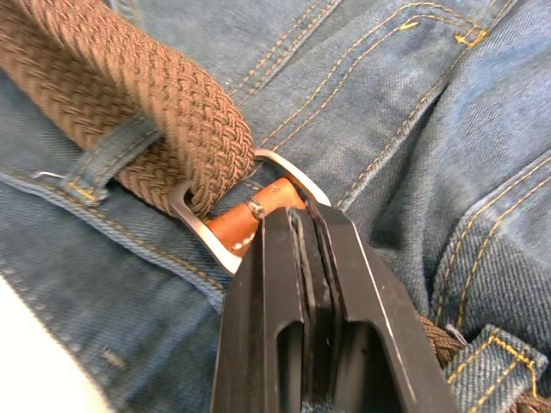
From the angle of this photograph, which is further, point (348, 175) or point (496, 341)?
point (348, 175)

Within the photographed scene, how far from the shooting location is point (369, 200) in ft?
0.413

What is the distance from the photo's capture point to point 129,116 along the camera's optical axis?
0.406ft

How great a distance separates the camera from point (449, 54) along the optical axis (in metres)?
0.156

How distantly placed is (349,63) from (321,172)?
0.060 meters

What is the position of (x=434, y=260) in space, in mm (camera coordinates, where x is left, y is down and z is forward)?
(-52, 20, 108)

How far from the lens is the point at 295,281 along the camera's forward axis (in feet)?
0.204

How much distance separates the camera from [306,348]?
0.061 m

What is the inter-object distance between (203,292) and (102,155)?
60 millimetres

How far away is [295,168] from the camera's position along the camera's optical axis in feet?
0.396

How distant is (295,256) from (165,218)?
6.5 cm

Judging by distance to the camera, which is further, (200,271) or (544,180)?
(544,180)

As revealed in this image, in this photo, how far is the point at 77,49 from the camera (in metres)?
0.107

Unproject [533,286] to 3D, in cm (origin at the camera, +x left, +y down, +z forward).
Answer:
(-7.2, 2.4, 9.3)

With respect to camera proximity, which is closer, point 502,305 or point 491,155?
point 502,305

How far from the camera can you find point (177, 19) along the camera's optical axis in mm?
173

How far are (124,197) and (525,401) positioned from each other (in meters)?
0.128
